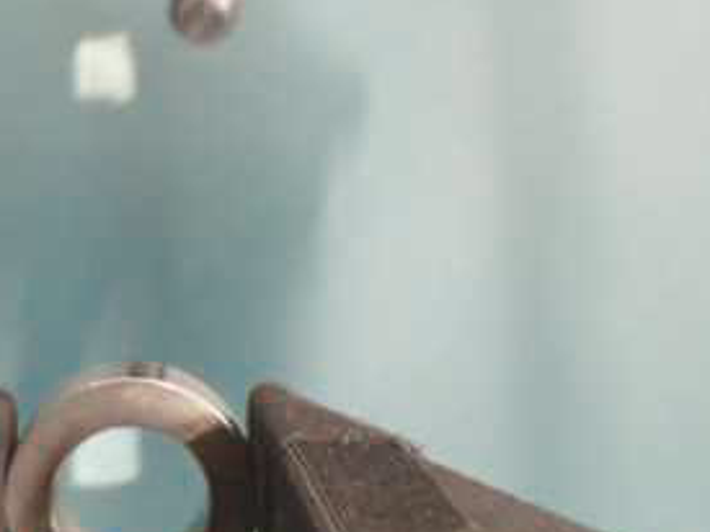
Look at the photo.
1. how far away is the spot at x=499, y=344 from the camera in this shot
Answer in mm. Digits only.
323
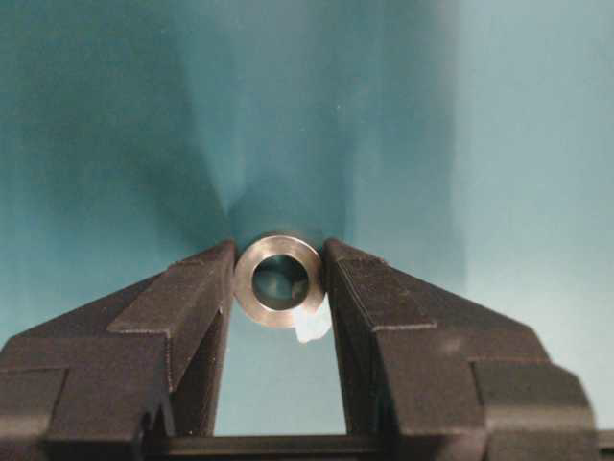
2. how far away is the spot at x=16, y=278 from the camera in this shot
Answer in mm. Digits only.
154
